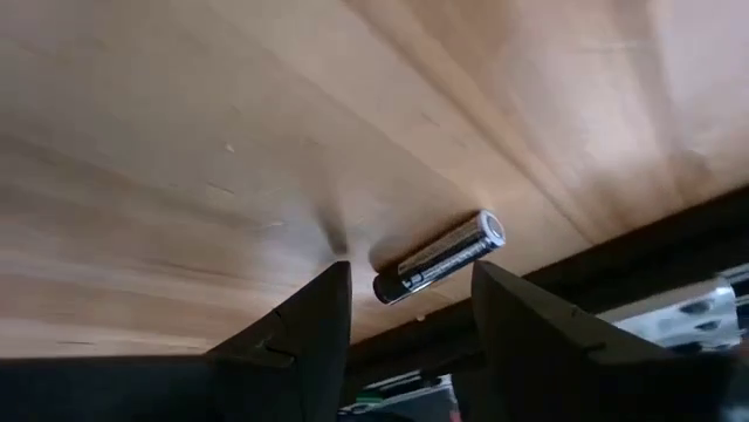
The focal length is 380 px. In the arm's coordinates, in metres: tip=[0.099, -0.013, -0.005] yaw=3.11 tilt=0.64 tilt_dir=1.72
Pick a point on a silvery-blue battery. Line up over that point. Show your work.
Silvery-blue battery: at (474, 238)
Going straight down, the gripper lands at: (415, 267)
Gap right in the image ≈ 0.016 m
Gap up in the image ≈ 0.011 m
Image right, in the arm's axes = (cos(yaw), sin(yaw)) = (cos(3.11), sin(3.11)) = (-1.000, 0.032)
Image up, in the arm's axes = (-sin(yaw), cos(yaw)) = (-0.032, -1.000)
Move = gap right × image right + gap up × image up = 0.016 × (-1.000, 0.032) + 0.011 × (-0.032, -1.000) = (-0.016, -0.010) m
Target = tip + move = (0.099, -0.013) + (-0.016, -0.010) = (0.083, -0.023) m
Length of the move = √((-0.016)² + (-0.010)²) = 0.019 m
Already lined up (within 0.02 m)? 0.019 < 0.02, so yes
